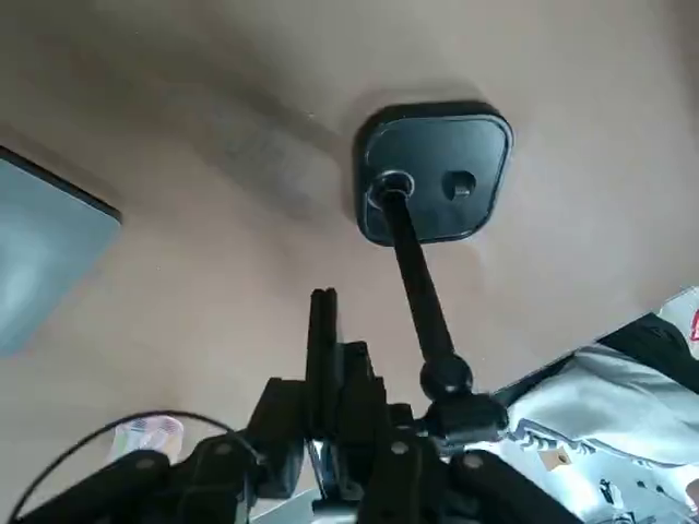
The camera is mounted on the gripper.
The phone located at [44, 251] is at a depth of 33.1 cm.
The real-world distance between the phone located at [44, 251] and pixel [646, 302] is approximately 66.1 cm.
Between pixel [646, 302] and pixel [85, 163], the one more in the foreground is pixel [85, 163].
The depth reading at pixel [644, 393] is 69.7 cm.
